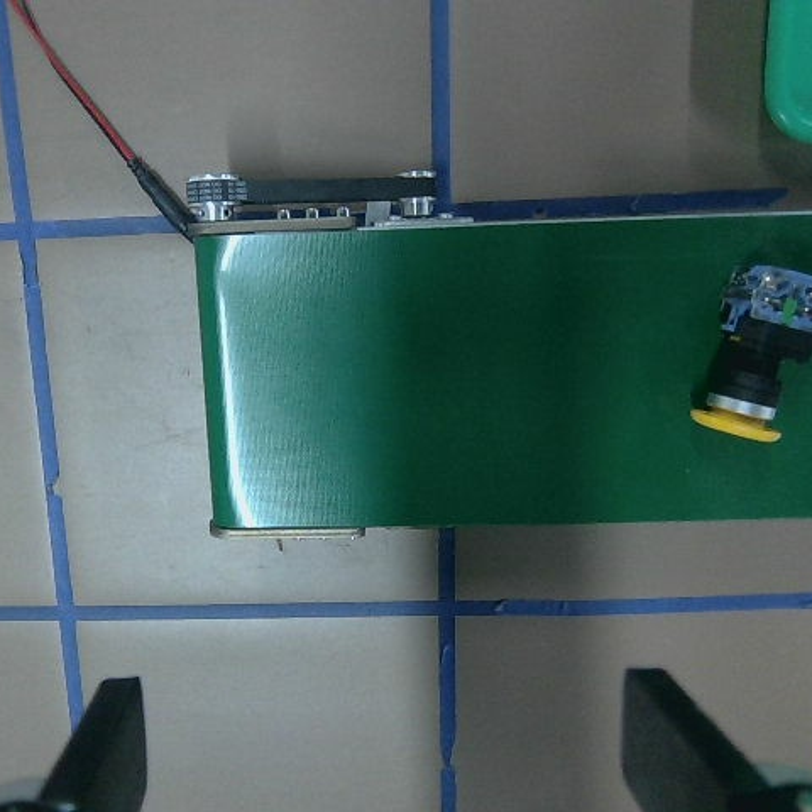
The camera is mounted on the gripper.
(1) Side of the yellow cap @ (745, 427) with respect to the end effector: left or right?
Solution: Right!
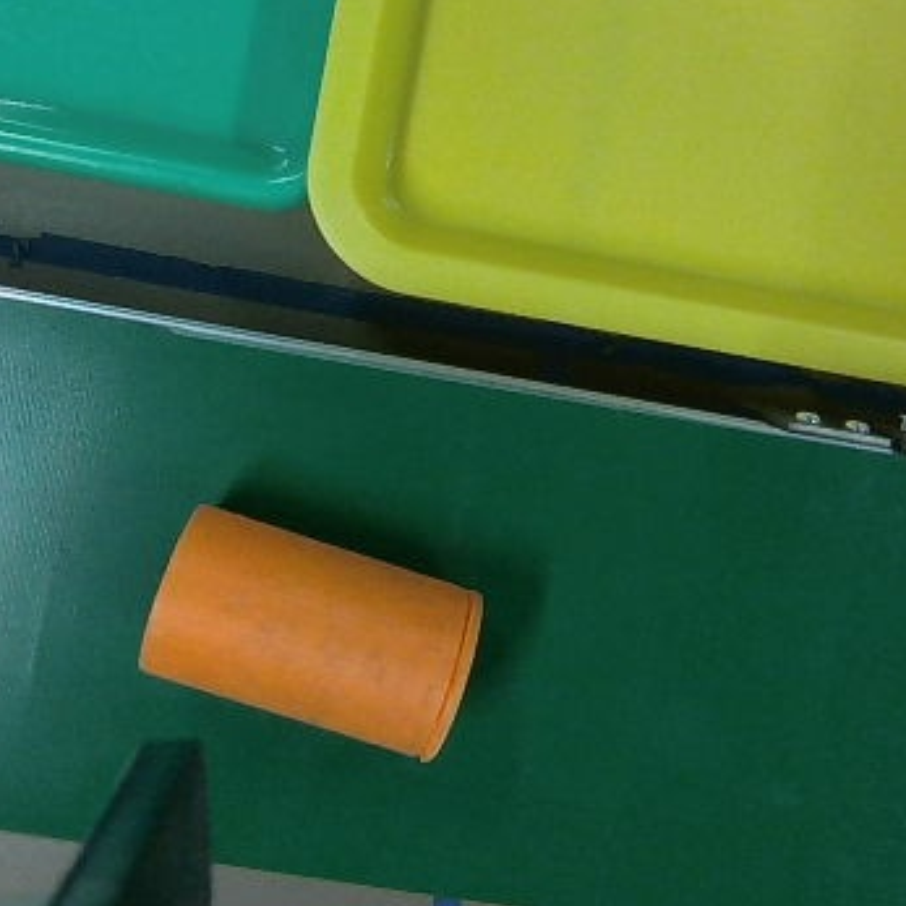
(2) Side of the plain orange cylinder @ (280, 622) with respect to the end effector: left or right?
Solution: Left!
